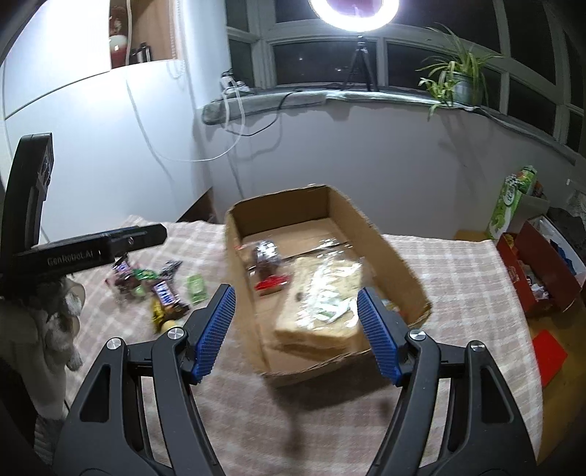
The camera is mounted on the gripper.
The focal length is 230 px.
Question: Estimate the distance between the camera and the spot at 306,387. Report lengths in centimeters. No need to be exact.
Answer: 18

Question: Find the depth of the spot at 130,207. Report lengths in centimeters. No need to be exact.
Answer: 48

Question: Give me the depth of the spot at 210,109. Report lengths in centimeters. No need to be exact.
Answer: 64

Question: Find the depth of the spot at 173,94. Report lengths in centimeters. No need to be exact.
Answer: 54

